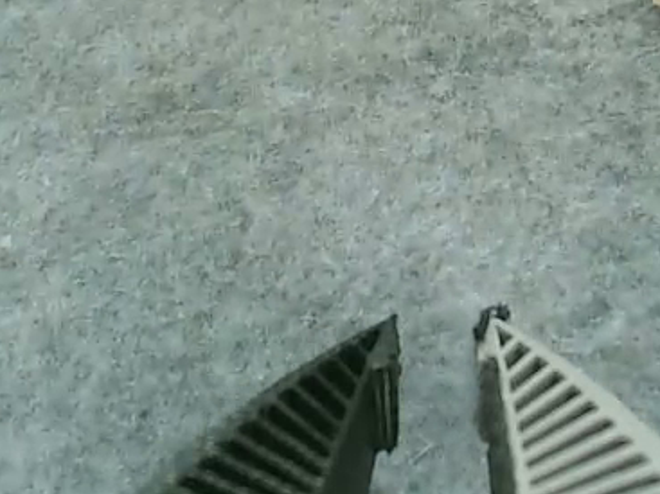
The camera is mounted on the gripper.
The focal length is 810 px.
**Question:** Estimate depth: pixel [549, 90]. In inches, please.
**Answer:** 7.1 in

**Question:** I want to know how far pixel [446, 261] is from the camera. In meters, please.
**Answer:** 0.179 m

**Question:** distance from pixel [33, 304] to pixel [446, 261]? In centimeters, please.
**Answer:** 11.6 cm

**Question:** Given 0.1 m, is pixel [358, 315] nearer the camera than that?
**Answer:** Nope

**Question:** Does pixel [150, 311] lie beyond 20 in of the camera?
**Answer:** Nope

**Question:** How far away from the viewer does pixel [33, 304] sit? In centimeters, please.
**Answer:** 22.8 cm

